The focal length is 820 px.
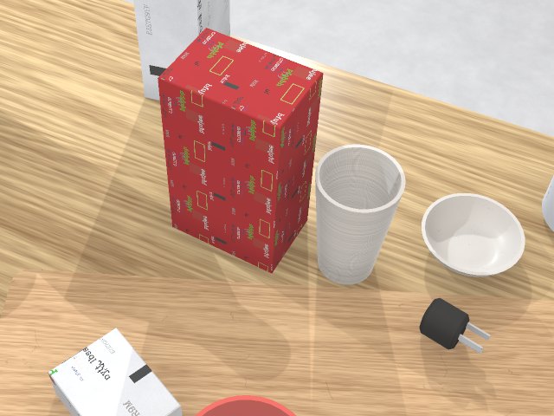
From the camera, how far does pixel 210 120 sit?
1.867ft

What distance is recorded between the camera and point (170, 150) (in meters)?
0.617

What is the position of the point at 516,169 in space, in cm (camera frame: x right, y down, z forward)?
(21.9, -3.5, 75.2)

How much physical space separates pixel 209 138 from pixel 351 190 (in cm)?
13.0

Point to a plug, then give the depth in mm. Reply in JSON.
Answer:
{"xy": [449, 326], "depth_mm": 610}

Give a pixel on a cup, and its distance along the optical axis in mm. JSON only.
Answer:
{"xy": [351, 228], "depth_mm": 595}

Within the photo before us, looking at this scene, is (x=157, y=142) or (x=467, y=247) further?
(x=157, y=142)

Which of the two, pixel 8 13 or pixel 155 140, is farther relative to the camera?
pixel 8 13

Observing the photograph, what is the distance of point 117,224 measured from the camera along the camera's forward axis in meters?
0.695

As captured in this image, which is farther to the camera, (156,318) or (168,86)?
(156,318)

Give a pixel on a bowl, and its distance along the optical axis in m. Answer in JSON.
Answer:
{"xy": [473, 234], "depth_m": 0.697}

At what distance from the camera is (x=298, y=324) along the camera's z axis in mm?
639

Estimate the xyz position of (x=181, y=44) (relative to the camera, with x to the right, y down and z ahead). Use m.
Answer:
(-0.085, -0.145, 0.729)

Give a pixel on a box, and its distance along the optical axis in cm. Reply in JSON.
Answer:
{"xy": [240, 146], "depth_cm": 57.2}

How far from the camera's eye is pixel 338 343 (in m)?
0.630

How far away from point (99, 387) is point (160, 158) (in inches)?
9.75

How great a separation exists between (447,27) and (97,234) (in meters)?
1.471

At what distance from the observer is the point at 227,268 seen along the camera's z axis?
671mm

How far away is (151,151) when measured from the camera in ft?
2.458

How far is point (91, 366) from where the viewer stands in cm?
57.3

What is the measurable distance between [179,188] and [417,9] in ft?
4.914
